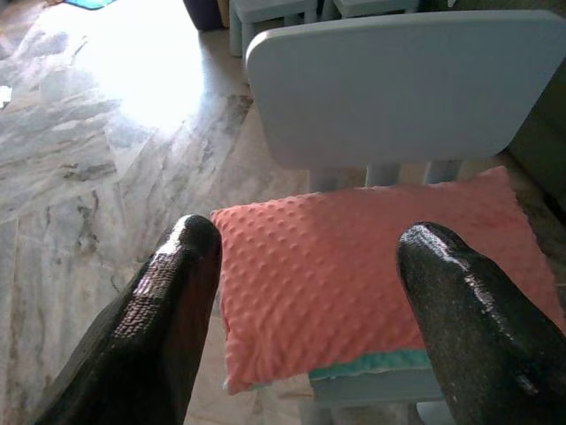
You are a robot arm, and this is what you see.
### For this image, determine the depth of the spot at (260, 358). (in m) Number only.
0.42

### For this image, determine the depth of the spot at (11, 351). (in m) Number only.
0.88

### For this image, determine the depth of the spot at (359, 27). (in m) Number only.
0.39

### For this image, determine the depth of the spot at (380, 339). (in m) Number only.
0.40

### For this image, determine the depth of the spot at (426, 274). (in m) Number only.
0.09

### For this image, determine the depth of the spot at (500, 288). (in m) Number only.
0.07

